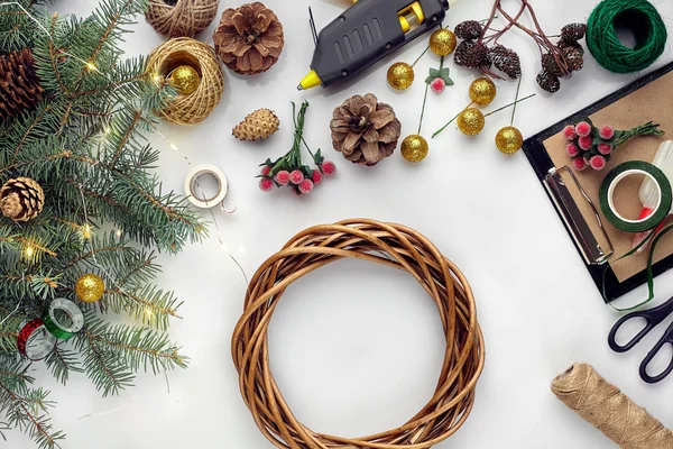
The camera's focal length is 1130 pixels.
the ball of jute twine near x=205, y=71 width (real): 88 mm
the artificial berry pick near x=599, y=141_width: 53 mm
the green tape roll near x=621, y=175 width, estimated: 76 mm
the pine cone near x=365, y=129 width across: 72 mm
